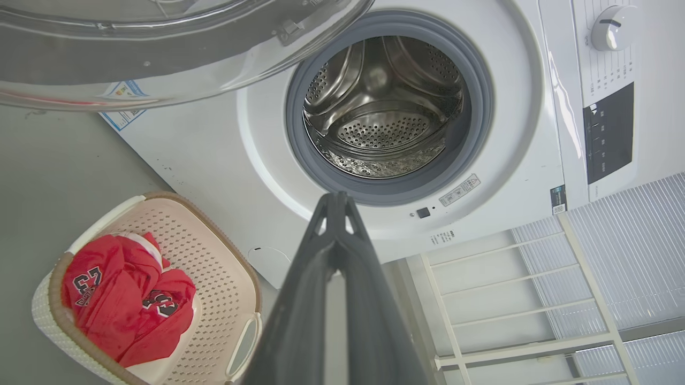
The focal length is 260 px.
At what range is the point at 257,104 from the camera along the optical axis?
45.4 centimetres

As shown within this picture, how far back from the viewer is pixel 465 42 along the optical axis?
370 millimetres

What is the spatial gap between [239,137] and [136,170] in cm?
24.7

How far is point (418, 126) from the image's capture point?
2.750 ft

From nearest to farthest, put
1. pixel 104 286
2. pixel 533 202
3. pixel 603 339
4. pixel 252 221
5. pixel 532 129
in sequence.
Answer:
pixel 104 286
pixel 532 129
pixel 533 202
pixel 252 221
pixel 603 339

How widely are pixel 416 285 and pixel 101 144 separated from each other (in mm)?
2122

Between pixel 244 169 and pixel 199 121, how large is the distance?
0.115 m

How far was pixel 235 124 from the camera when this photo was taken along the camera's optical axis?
18.03 inches

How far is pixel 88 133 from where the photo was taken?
0.474m

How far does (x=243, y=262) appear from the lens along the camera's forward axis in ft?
1.663

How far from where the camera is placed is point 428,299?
2005mm

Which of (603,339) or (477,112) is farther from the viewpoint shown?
(603,339)

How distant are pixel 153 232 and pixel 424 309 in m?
2.023

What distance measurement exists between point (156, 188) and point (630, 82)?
860 millimetres

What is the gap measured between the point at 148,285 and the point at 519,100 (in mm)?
641

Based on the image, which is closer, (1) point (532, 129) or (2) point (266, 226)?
(1) point (532, 129)

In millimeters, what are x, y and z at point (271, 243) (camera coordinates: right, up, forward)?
(-161, -138, 621)

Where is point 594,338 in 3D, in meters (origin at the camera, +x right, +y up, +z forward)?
(1.367, -0.828, 1.328)

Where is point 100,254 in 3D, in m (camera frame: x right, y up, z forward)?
(-0.345, -0.101, 0.367)

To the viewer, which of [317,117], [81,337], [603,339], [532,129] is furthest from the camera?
[603,339]

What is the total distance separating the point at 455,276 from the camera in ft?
6.308

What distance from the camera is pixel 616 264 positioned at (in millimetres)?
1333
